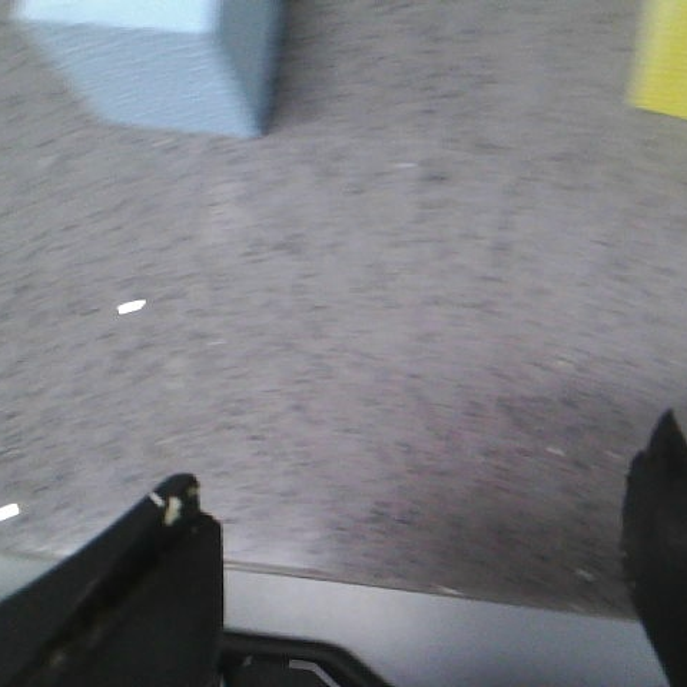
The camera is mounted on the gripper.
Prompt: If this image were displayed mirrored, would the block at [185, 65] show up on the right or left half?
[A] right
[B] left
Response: [A]

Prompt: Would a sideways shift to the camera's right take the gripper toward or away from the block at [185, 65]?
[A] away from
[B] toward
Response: [A]

